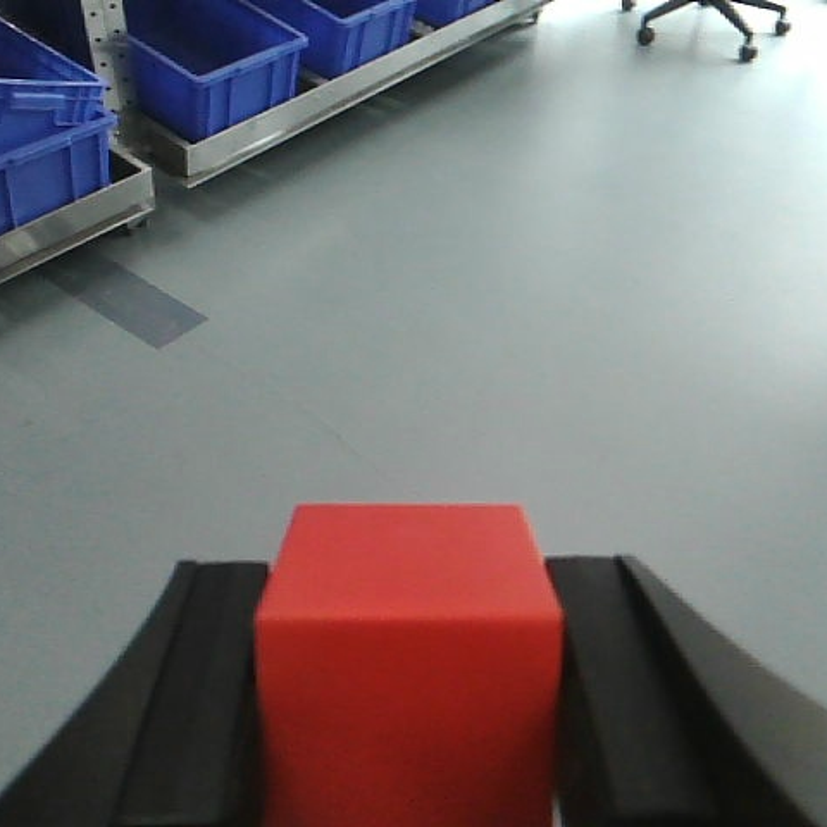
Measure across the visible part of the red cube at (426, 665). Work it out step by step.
True span ~ 3.7 cm
Edges: (257, 665), (560, 665)
Apparent span = 560 - 257 = 303 px
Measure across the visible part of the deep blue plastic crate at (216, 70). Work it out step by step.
True span ~ 36.4 cm
Edges: (135, 70), (297, 70)
Apparent span = 297 - 135 = 162 px
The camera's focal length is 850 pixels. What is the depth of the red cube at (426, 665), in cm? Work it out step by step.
Distance = focal length * true span / apparent span = 850 * 3.7 / 303 = 10.4 cm
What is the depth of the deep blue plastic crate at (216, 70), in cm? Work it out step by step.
Distance = focal length * true span / apparent span = 850 * 36.4 / 162 = 191.0 cm
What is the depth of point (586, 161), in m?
2.36
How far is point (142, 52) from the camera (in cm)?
181.8
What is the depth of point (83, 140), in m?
1.59
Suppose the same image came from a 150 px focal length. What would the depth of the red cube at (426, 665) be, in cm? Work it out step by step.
Distance = focal length * true span / apparent span = 150 * 3.7 / 303 = 1.8 cm
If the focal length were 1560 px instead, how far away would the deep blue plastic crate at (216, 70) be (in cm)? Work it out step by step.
Distance = focal length * true span / apparent span = 1560 * 36.4 / 162 = 350.5 cm
